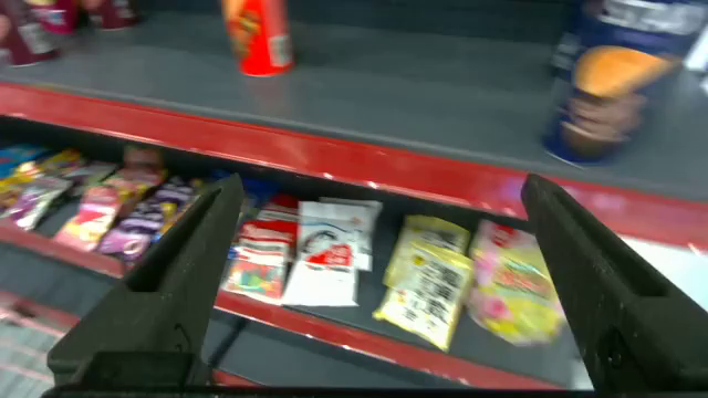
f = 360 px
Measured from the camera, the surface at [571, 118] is 30 cm away.
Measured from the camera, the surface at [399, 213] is 85 cm away.
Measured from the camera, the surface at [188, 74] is 47 cm away.
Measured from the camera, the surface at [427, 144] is 34 cm away.
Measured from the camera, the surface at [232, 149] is 40 cm away.
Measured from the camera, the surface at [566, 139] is 32 cm away.
